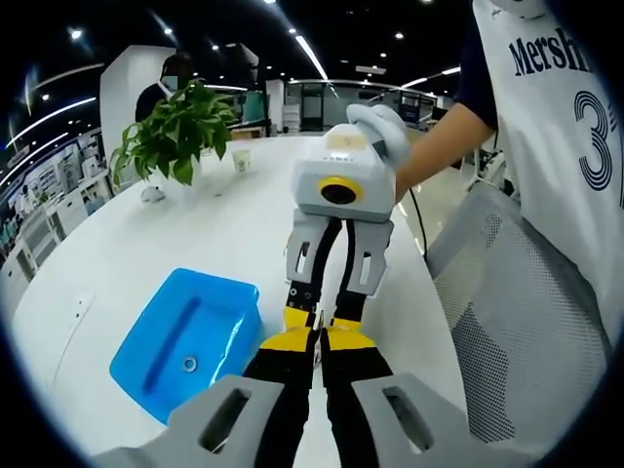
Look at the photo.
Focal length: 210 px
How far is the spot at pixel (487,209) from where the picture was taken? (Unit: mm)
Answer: Roughly 220 mm.
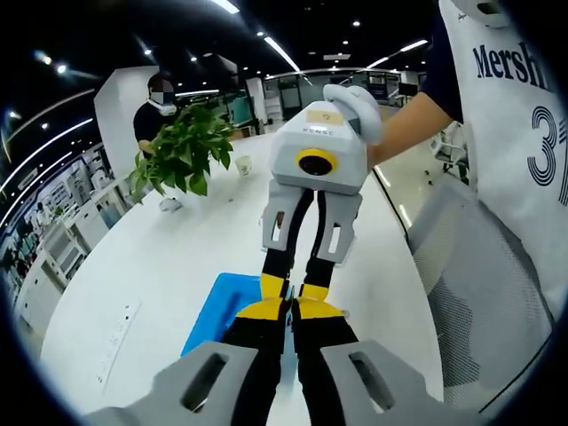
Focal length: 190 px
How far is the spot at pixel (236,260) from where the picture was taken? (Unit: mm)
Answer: Roughly 387 mm.
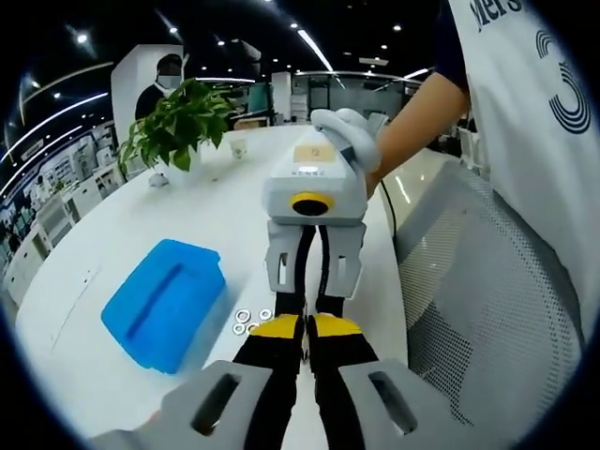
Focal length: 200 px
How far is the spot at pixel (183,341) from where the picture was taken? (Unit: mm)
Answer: Roughly 163 mm.
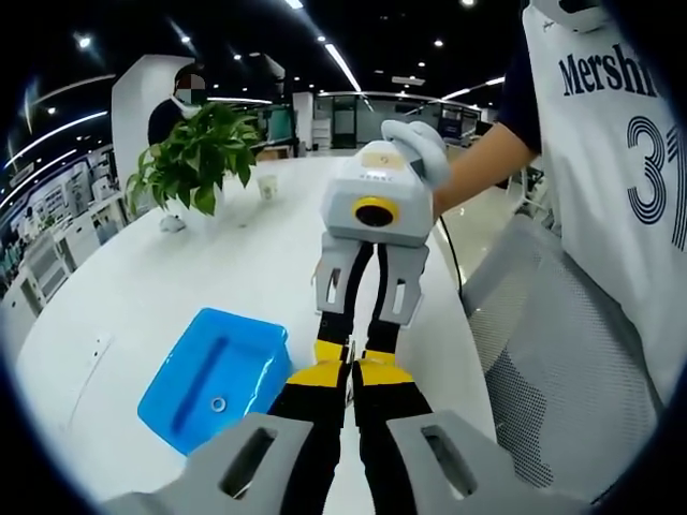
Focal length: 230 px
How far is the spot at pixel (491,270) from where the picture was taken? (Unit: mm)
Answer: Roughly 298 mm.
